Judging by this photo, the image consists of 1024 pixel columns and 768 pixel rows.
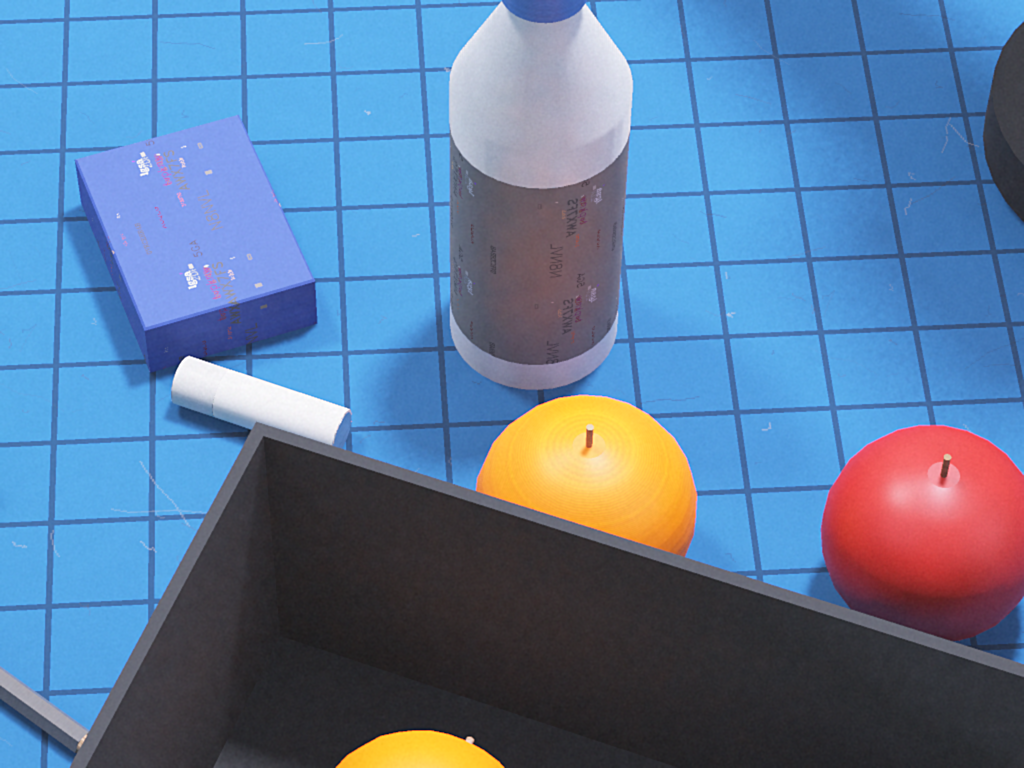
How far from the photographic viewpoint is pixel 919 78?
1253 mm

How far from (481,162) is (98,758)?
26.1 centimetres

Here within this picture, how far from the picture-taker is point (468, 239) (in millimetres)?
1103

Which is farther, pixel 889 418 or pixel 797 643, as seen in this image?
pixel 889 418

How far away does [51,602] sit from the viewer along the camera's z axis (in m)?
1.092

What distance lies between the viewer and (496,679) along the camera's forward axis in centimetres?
105.0

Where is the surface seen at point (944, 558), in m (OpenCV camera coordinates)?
(0.145, 0.058, 1.035)

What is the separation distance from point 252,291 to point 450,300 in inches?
2.91

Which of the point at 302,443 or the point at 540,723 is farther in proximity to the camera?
the point at 540,723

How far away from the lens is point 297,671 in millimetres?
1072

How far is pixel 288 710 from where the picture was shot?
106.3 cm

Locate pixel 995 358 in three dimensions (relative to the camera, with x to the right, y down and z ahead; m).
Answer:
(0.182, -0.010, 1.165)

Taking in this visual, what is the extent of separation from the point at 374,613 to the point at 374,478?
0.258ft

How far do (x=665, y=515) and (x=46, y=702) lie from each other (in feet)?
0.725

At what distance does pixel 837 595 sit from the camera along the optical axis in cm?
109.8

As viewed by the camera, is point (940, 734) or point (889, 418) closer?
point (940, 734)

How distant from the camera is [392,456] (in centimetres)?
113.3
